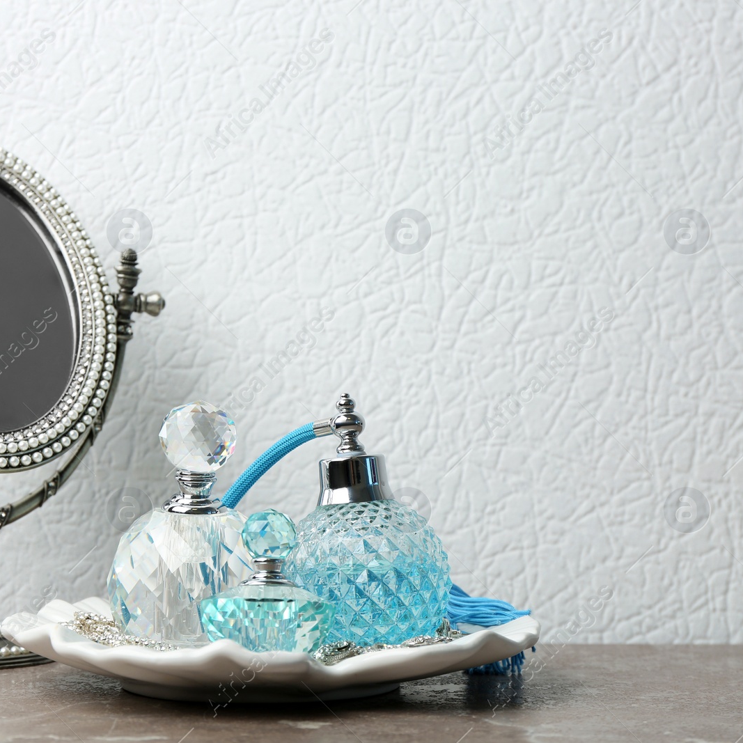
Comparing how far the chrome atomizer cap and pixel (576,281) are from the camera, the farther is pixel (576,281).
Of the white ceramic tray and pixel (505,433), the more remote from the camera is pixel (505,433).
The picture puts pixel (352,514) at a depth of 59.0 centimeters.
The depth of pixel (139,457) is 76.0 centimeters.
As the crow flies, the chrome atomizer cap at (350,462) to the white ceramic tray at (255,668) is 11.0 centimeters.
